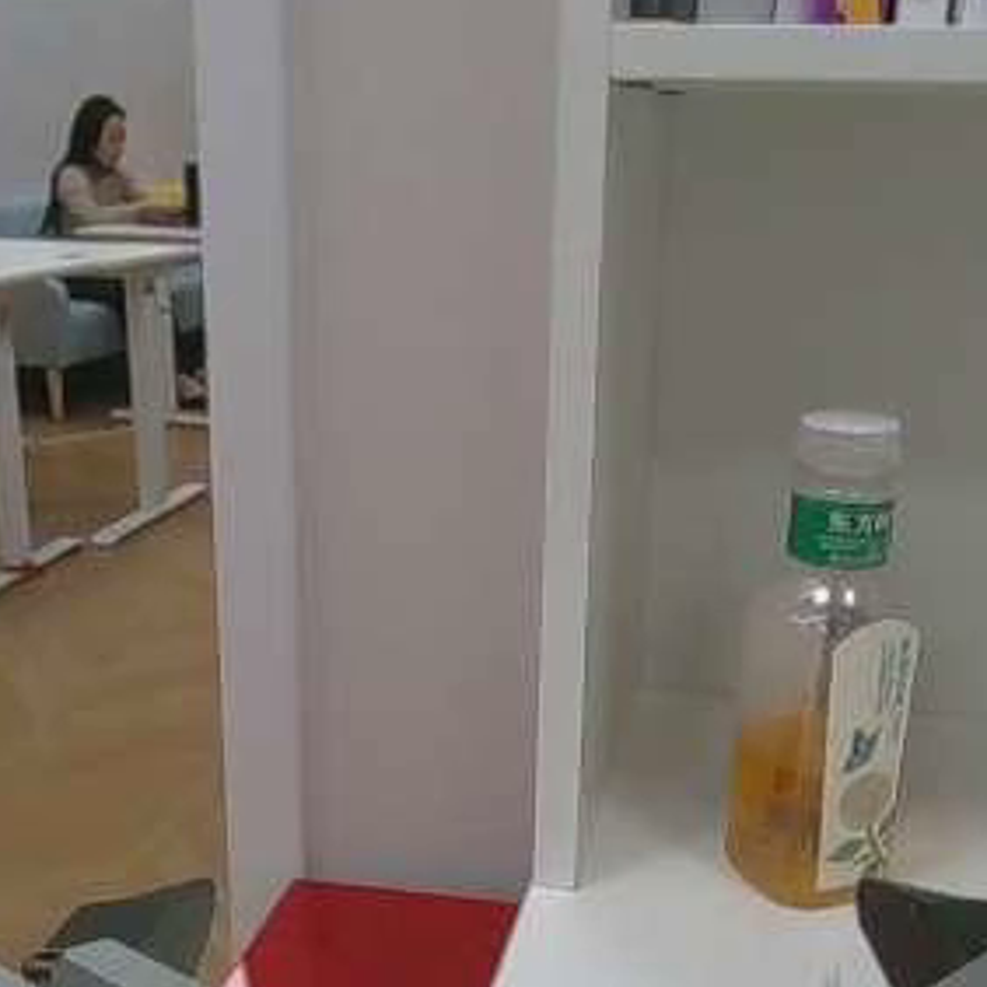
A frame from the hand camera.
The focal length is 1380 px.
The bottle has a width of 6.6 cm.
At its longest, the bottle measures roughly 20.4 cm.
